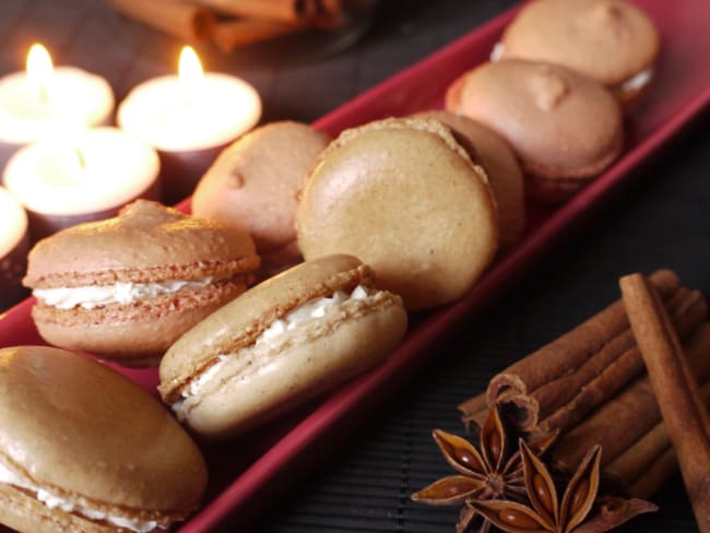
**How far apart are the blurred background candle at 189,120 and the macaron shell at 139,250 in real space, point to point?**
93mm

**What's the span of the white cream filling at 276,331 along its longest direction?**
40mm

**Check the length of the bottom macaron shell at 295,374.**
43mm

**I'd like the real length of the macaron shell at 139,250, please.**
43mm

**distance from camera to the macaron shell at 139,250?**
242mm

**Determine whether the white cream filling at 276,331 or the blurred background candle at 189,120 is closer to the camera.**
the white cream filling

